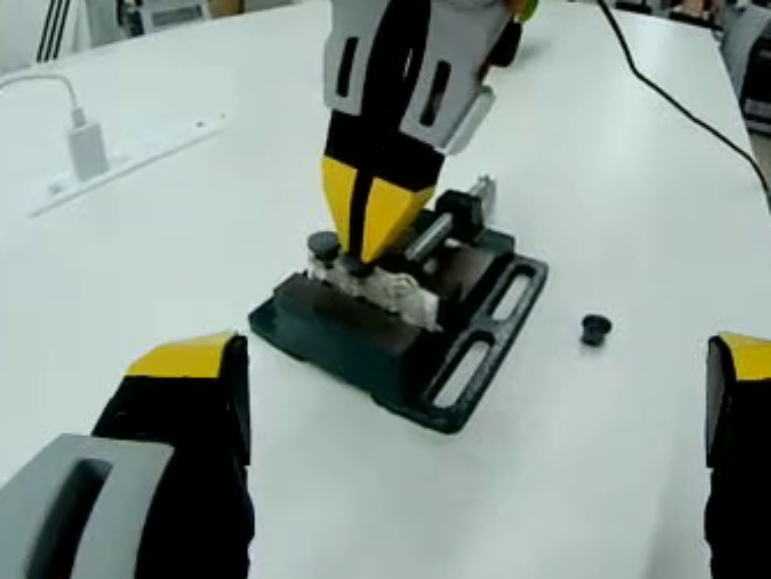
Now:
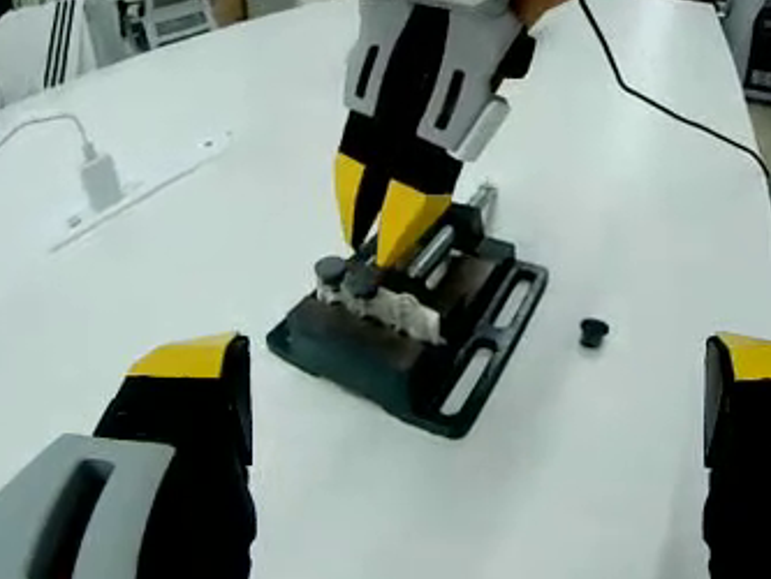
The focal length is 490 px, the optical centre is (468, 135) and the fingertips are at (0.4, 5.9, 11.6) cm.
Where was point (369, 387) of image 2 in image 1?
[359, 374]
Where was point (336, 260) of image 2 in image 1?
[331, 236]
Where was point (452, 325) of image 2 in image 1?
[448, 314]
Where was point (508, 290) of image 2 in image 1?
[506, 283]
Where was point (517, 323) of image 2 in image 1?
[516, 316]
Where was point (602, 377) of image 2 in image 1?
[603, 375]
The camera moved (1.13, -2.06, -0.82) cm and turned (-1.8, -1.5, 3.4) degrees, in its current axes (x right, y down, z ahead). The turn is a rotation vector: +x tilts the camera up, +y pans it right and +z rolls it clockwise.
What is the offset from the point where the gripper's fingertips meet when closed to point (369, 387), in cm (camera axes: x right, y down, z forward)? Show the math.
Same point in image 1: (359, 374)
Lens distortion: too large to triangulate
Depth by eye ~ 23.0 cm
Right of the camera ~ -5.2 cm
Down from the camera ~ 13.3 cm
From the fingertips = (right, down, depth) - fingertips = (-5.2, 13.3, 23.0) - (0.4, 5.9, 11.6) = (-5.6, 7.4, 11.4) cm
Between the fingers? no
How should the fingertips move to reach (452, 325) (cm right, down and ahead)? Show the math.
Same point in image 1: (448, 314)
Lens distortion: too large to triangulate
Depth by eye ~ 25.9 cm
Right of the camera ~ -0.9 cm
Down from the camera ~ 10.6 cm
From the fingertips = (right, down, depth) - fingertips = (-0.9, 10.6, 25.9) - (0.4, 5.9, 11.6) = (-1.3, 4.7, 14.3) cm
Between the fingers? no
